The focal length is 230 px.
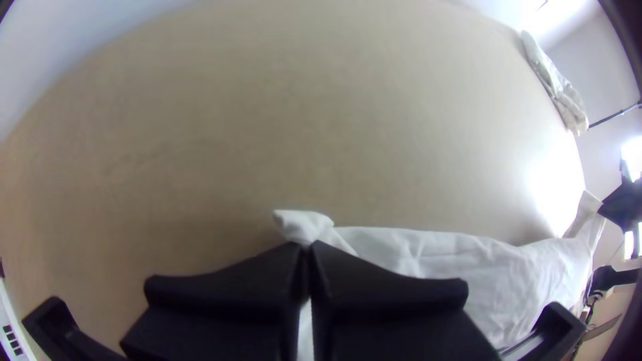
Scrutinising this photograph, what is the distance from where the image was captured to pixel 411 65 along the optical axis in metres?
0.172

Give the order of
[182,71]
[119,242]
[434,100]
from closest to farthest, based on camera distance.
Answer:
[119,242] < [182,71] < [434,100]

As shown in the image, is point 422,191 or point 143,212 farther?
point 422,191

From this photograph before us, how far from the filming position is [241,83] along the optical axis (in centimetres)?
14.3

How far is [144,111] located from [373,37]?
198 mm

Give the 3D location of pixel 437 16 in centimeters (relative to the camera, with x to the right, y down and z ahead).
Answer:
(17.5, -22.2, 20.4)

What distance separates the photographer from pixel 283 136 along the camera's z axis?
14.1cm

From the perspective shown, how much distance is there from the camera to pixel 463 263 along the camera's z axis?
0.473 ft

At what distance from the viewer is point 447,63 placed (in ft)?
0.606

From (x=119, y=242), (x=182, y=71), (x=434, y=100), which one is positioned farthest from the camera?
(x=434, y=100)

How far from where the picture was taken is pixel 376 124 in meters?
0.154

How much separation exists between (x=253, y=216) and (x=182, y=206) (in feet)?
0.145

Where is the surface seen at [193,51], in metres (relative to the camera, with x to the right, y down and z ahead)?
(-0.086, -0.103, 0.142)

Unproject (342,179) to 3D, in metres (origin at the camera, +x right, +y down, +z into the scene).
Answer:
(0.023, -0.003, 0.143)

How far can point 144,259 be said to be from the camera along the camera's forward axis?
11.4 centimetres

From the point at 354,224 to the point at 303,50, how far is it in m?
0.133

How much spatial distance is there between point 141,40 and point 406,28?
0.851ft

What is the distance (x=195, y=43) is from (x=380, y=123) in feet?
0.514

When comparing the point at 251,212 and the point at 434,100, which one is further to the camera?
the point at 434,100

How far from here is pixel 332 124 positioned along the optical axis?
0.486 ft

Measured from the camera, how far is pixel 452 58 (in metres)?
0.189

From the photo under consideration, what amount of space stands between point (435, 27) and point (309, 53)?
0.597 ft

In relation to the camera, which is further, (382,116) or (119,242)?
(382,116)
